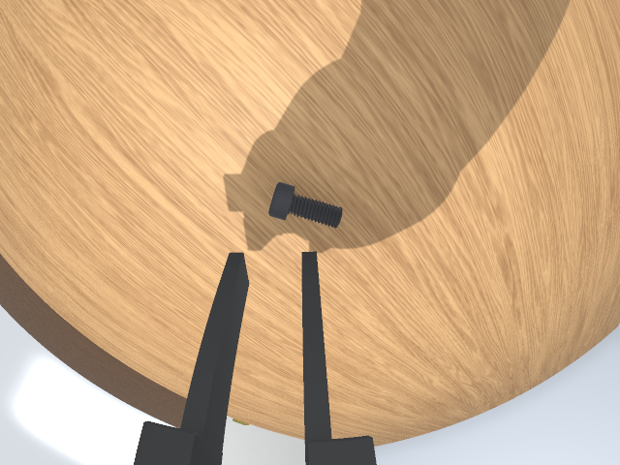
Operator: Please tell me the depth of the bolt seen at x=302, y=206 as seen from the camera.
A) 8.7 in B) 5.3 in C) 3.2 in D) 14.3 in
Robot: B)
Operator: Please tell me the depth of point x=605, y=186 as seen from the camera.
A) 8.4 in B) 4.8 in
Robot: B)
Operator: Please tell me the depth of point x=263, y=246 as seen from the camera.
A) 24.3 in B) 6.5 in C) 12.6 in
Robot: B)
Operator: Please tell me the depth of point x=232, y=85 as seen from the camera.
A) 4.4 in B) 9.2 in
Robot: A)
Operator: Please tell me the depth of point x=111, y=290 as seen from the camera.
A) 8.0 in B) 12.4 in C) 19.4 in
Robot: A)
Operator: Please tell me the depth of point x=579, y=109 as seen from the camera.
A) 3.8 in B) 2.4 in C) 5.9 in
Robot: A)
